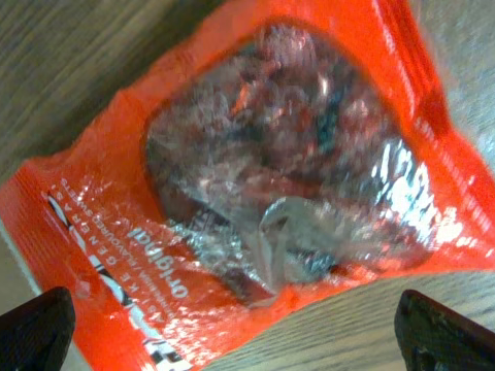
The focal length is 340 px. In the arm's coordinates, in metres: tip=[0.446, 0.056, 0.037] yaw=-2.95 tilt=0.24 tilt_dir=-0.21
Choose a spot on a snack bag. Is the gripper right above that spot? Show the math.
Snack bag: at (271, 179)
Going straight down, the gripper lands at: (257, 234)
Error right in the image ≈ 0.007 m
Error up in the image ≈ 0.031 m
Image right, in the arm's axes = (cos(yaw), sin(yaw)) = (cos(-2.95), sin(-2.95)) = (-0.982, -0.190)
Image up, in the arm's axes = (-sin(yaw), cos(yaw)) = (0.190, -0.982)
Move = error right × image right + error up × image up = 0.007 × (-0.982, -0.190) + 0.031 × (0.190, -0.982) = (-0.001, -0.032) m
Target = tip + move = (0.446, 0.056) + (-0.001, -0.032) = (0.445, 0.024) m
Length of the move = √((-0.001)² + (-0.032)²) = 0.032 m
Lined up (within 0.02 m)? 0.032 ≥ 0.02, so no
